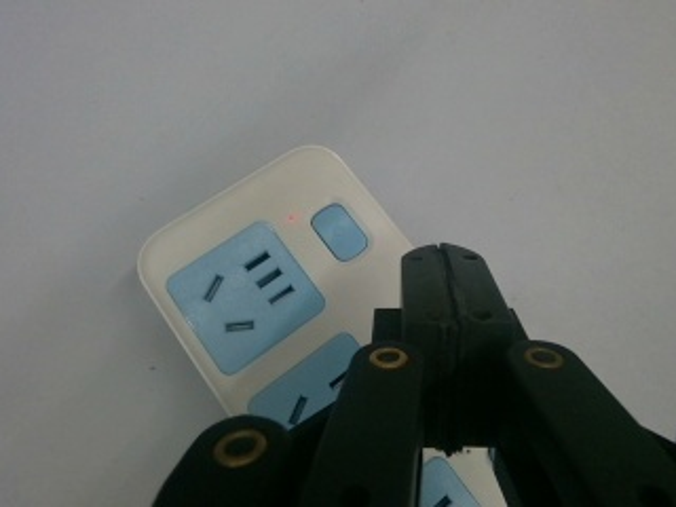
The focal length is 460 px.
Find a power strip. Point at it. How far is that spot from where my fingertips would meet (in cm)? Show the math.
Where the fingertips would meet: at (436, 284), depth: about 11.4 cm
Power strip: at (271, 269), depth: about 13.6 cm
Ahead = object depth - fingertip depth = 13.6 - 11.4 = 2.2 cm
Right of the fingertips: about -4.7 cm
Down from the fingertips: about -0.3 cm
Total distance = sqrt(ahead^2 + right^2 + down^2) = sqrt(2.2^2 + (-4.7)^2 + (-0.3)^2) = 5.2 cm
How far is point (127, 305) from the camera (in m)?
0.156
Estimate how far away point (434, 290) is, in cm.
8.6
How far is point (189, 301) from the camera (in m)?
0.129
